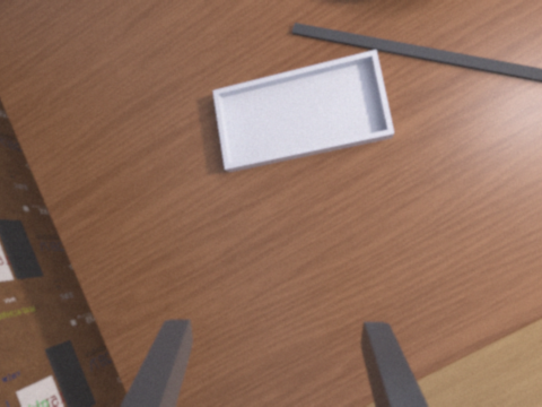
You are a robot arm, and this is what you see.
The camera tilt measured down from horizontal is 77 deg.
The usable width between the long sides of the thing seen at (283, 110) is 6 centimetres.
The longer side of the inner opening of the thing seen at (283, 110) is 12 centimetres.
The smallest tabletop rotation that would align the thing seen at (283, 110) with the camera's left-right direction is 10 deg.
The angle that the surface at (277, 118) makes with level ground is 0 deg.
